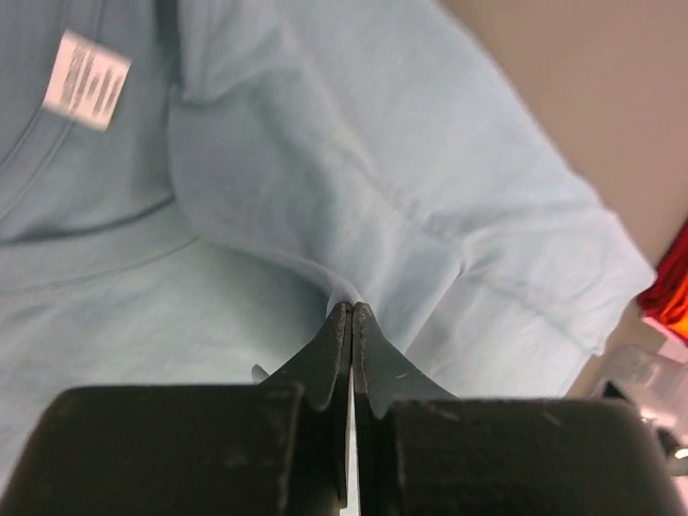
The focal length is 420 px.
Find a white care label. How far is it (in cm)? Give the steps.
Pixel: (89, 74)
Endpoints: (72, 117), (98, 45)
Span in pixels = sqrt((98 - 72)^2 + (117 - 45)^2) = 77 px
Real span: about 2.6 cm
Depth = focal length * real span / span in pixels = 420 * 2.6 / 77 = 14.2 cm
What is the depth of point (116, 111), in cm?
15.8
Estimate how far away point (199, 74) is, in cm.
15.6
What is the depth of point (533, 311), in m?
0.424
